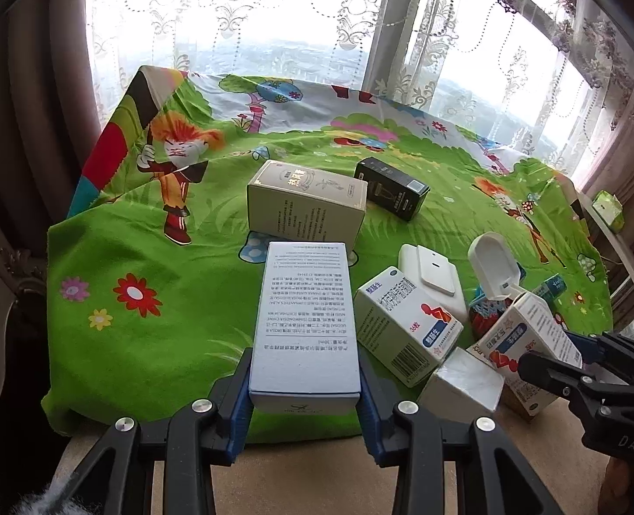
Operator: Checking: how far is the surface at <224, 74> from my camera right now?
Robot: Approximately 47 centimeters.
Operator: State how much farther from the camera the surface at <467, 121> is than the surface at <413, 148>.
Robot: Approximately 10 centimeters.
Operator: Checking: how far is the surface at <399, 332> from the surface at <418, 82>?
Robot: Approximately 66 centimeters.
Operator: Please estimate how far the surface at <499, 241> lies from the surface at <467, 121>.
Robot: Approximately 64 centimeters.
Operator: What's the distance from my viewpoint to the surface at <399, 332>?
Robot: Approximately 15 centimeters.
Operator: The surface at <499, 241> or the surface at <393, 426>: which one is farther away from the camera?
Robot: The surface at <499, 241>.
